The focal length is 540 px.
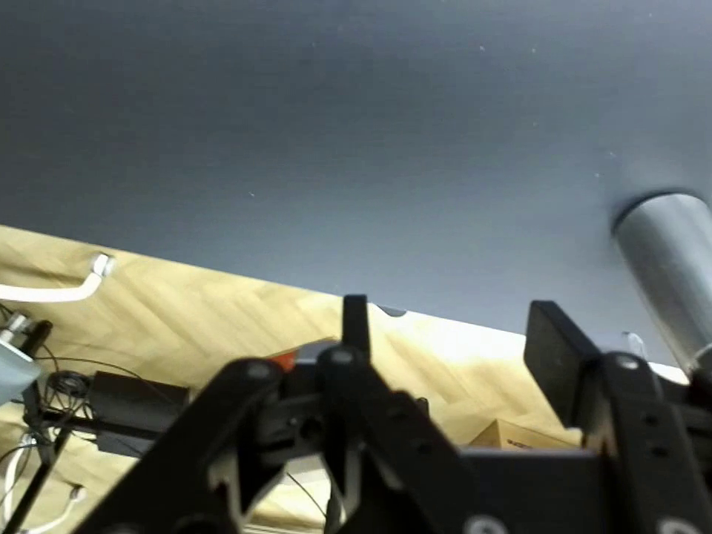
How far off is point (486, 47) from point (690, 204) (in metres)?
0.26

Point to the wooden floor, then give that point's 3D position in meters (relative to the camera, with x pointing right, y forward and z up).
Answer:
(193,311), at (-0.533, 1.786, -0.148)

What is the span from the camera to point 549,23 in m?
0.47

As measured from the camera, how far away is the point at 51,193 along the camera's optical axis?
0.64m

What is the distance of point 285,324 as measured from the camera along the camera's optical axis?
1801 mm

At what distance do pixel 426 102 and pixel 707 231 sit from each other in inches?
11.40

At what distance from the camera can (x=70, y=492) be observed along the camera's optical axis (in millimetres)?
2521

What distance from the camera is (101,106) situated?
1.882 feet

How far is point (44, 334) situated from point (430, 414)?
140.6 centimetres

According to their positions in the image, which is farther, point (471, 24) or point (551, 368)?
point (471, 24)

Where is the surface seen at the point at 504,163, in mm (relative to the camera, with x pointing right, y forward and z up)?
(152, 557, 106)

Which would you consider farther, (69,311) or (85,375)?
(85,375)

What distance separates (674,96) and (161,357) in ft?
5.97

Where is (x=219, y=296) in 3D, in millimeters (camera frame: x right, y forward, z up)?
(-437, 1735, -94)

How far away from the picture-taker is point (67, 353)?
197.9cm

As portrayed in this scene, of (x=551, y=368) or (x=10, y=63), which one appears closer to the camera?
(x=551, y=368)

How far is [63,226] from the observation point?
2.202 ft

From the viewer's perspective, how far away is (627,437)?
0.302ft
